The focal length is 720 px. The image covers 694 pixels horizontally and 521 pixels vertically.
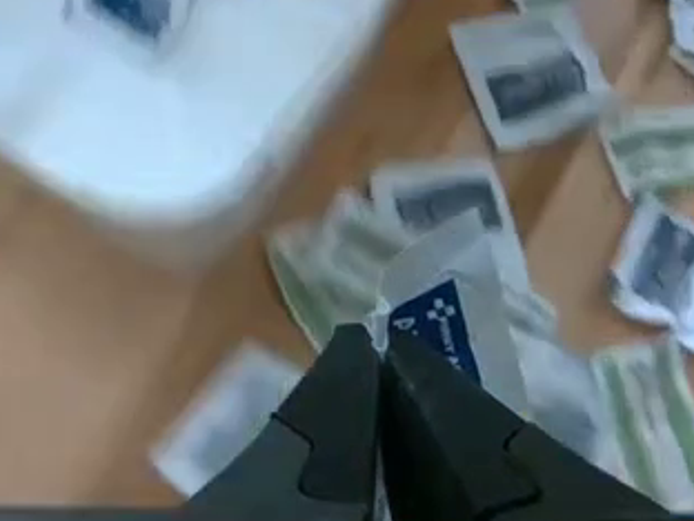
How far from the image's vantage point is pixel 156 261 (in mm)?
238

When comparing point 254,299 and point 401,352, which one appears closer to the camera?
point 401,352

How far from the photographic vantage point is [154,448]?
22.2cm

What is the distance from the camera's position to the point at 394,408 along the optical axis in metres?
0.087

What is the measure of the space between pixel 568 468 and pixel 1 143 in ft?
0.753

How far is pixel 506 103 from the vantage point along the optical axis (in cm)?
27.5

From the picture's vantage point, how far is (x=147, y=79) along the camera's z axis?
25.3 cm

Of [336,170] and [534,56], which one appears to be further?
[534,56]

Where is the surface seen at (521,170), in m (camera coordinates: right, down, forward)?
(0.064, -0.033, 0.269)

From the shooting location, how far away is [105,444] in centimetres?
22.0

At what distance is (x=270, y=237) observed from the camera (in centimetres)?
24.7

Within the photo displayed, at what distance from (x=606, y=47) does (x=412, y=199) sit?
10.7 cm

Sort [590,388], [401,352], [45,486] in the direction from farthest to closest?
[590,388], [45,486], [401,352]

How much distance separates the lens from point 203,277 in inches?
9.45

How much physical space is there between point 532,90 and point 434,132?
0.043 m

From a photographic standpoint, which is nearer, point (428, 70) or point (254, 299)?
point (254, 299)

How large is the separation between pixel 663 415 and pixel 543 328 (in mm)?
48

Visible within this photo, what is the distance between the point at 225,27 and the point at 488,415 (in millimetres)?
221

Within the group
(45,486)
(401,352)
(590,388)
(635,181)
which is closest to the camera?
(401,352)

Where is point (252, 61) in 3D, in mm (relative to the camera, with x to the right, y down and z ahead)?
(-35, -73, 262)

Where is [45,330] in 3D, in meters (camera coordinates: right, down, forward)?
(-0.097, 0.022, 0.228)

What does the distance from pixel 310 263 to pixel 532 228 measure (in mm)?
83

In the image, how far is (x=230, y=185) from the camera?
0.166 m
